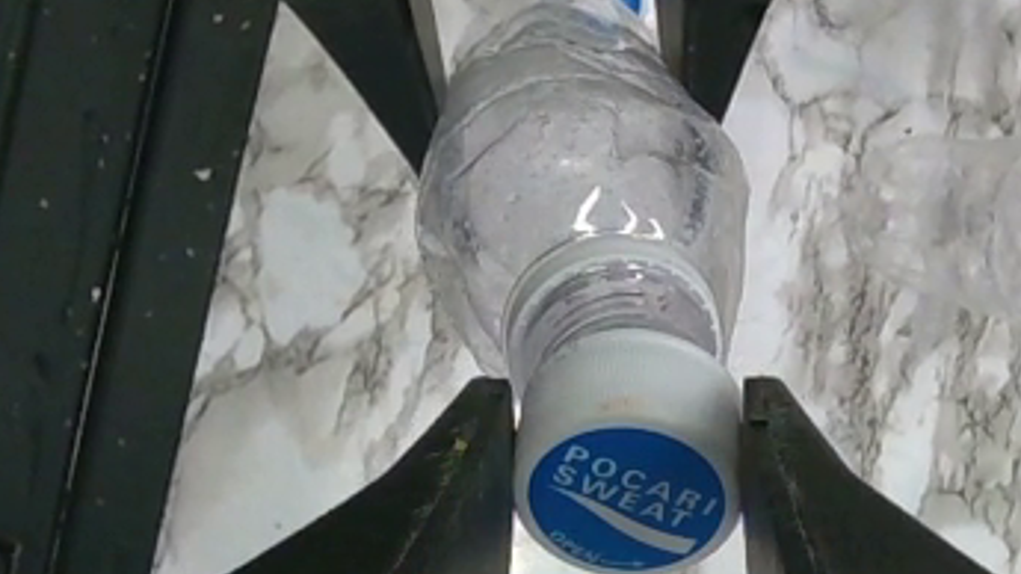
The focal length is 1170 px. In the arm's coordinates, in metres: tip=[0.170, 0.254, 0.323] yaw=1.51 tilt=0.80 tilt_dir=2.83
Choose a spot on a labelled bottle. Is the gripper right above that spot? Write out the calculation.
Labelled bottle: pixel (584, 202)
Where the gripper would land: (632, 405)
Error right in the picture ≈ 0.001 m
Error up in the picture ≈ 0.024 m
Picture right, in the arm's axes = (cos(yaw), sin(yaw)) = (cos(1.51), sin(1.51)) = (0.061, 0.998)
Picture up, in the arm's axes = (-sin(yaw), cos(yaw)) = (-0.998, 0.061)
Move = error right × picture right + error up × picture up = 0.001 × (0.061, 0.998) + 0.024 × (-0.998, 0.061) = (-0.024, 0.002) m
New position = tip + move = (0.170, 0.254) + (-0.024, 0.002) = (0.146, 0.256) m
Length of the move = √((-0.024)² + 0.002²) = 0.024 m
Lined up (within 0.02 m)? 0.024 ≥ 0.02, so no
